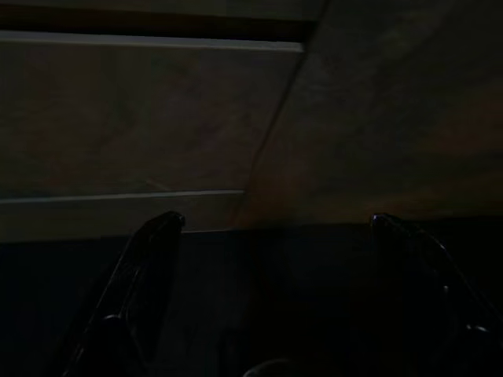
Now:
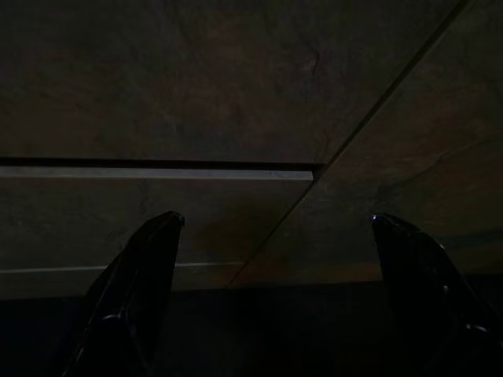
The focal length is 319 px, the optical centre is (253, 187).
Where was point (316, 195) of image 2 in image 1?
[308, 79]
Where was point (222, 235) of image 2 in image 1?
[214, 146]
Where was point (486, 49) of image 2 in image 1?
out of view
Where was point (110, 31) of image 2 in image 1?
out of view
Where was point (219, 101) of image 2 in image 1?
out of view
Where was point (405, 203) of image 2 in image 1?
[406, 94]
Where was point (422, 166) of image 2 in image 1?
[425, 30]
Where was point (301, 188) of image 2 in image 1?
[291, 66]
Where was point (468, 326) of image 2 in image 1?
on the gripper
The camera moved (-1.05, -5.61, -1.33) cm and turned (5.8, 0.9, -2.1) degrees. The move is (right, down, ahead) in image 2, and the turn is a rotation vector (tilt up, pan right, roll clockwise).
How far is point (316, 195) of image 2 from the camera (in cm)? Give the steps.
Match in image 1: (308, 79)
Lens distortion: small
Without the rotation = (308, 79) rotated by (-5.8, -0.9, 2.1) degrees = (305, 116)
Parallax in y = 116 - 195 = -79 px
Pixels from centre = 116 - 187 = -71 px
Depth = (focal length * move down - pixels from centre * move ahead) / parallax = (319 * (-5.61) - (-71) * (-1.33)) / (-79) = (-1789.59 - 94.43) / (-79) = -1884.02 / (-79) = 23.8 cm
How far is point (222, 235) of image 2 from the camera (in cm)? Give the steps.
Match in image 1: (214, 146)
Lens distortion: small
Without the rotation = (214, 146) rotated by (-5.8, -0.9, 2.1) degrees = (210, 177)
Parallax in y = 177 - 235 = -58 px
Pixels from centre = 177 - 187 = -10 px
Depth = (focal length * move down - pixels from centre * move ahead) / parallax = (319 * (-5.61) - (-10) * (-1.33)) / (-58) = (-1789.59 - 13.3) / (-58) = -1802.89 / (-58) = 31.1 cm
